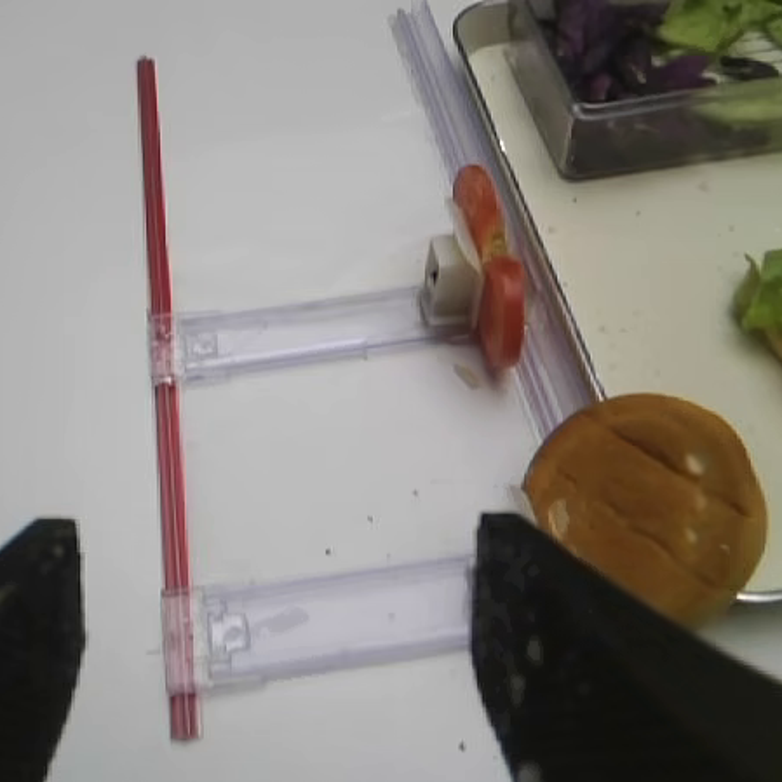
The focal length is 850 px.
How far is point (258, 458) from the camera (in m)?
0.374
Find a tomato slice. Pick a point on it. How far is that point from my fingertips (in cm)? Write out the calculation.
Where the fingertips would meet: pixel (278, 575), depth: about 12.1 cm
Tomato slice: pixel (504, 274), depth: about 34.9 cm
Ahead = object depth - fingertip depth = 34.9 - 12.1 = 22.8 cm
Right of the fingertips: about 9.4 cm
Down from the fingertips: about -7.0 cm
Distance = sqrt(ahead^2 + right^2 + down^2) = sqrt(22.8^2 + 9.4^2 + (-7.0)^2) = 25.6 cm
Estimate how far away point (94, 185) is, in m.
0.477
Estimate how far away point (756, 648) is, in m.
0.316
